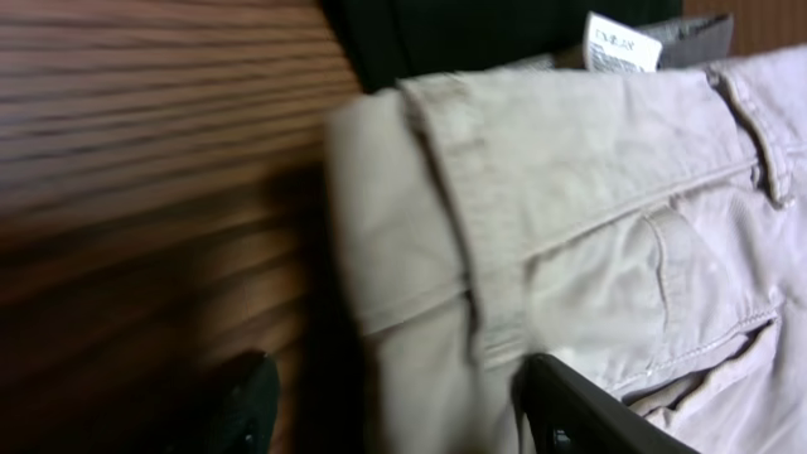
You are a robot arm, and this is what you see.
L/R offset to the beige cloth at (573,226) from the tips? 4.5 centimeters to the right.
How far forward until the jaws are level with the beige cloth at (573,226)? About 2.6 centimeters along the axis.
